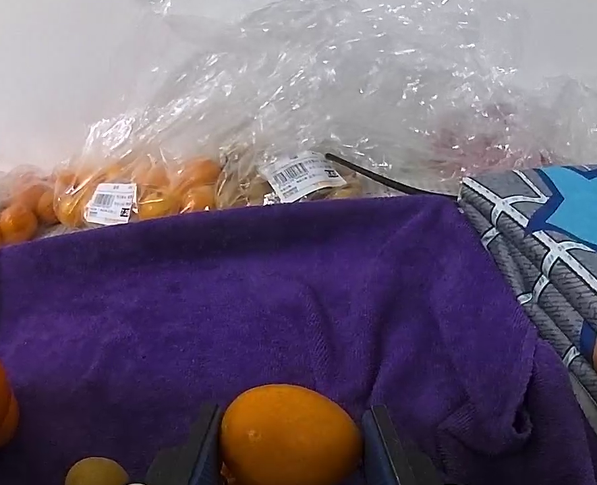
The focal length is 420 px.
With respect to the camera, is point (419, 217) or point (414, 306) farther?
point (419, 217)

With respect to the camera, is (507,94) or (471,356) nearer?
(471,356)

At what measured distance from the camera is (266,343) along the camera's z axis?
20.0 cm

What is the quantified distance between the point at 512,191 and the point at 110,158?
1.093ft

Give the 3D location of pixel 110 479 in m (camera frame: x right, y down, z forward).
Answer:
(-0.069, 0.083, 0.121)

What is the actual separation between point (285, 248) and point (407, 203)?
7.9 cm

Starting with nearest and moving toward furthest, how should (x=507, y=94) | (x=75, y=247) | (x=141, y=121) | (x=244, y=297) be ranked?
(x=244, y=297) → (x=75, y=247) → (x=507, y=94) → (x=141, y=121)

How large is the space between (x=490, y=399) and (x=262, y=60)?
1.057ft

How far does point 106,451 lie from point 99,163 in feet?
0.94

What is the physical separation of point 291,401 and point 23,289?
24.5 centimetres

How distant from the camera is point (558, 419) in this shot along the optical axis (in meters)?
0.12

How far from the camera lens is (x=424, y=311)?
0.20 meters

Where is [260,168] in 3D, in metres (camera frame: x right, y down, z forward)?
(-0.028, -0.055, 0.306)

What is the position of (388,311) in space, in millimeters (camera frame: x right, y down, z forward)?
(45, 34, 200)

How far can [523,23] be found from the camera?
33.2cm

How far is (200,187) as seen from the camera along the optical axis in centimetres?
32.2

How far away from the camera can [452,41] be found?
312 millimetres

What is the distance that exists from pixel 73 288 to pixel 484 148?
32.4cm

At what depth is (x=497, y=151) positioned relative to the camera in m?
0.30

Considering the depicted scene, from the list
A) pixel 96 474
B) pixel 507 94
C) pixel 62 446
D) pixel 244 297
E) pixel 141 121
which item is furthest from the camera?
pixel 141 121

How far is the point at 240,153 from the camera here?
1.070ft

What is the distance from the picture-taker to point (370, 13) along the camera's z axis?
34.0cm

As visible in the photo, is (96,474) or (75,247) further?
(75,247)
